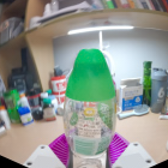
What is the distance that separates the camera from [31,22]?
1.306ft

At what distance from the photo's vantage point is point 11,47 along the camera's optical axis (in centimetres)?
62.7

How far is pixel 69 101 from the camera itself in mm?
91

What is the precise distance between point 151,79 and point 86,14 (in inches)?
15.64

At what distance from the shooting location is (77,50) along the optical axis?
2.498ft

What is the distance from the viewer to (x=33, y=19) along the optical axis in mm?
392

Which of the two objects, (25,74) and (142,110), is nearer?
(142,110)

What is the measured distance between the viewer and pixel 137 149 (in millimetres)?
76

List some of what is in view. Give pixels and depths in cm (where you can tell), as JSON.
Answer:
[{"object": "large green cap", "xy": [89, 74], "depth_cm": 8.3}, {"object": "clear plastic water bottle", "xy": [88, 117]}, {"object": "cluttered wooden desk", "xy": [146, 129], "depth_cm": 32.8}]

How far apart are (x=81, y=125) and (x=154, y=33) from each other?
816mm

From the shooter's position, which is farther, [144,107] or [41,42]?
[41,42]

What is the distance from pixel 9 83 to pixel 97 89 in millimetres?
810

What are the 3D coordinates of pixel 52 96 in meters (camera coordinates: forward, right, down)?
(0.572, -0.180, 0.070)

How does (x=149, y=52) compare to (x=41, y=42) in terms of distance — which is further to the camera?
(x=149, y=52)

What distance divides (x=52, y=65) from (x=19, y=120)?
1.363 ft

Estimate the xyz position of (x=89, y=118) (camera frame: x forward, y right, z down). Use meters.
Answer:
(0.083, 0.004, 0.028)

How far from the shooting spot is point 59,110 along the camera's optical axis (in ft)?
1.704

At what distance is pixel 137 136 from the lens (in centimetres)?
30.4
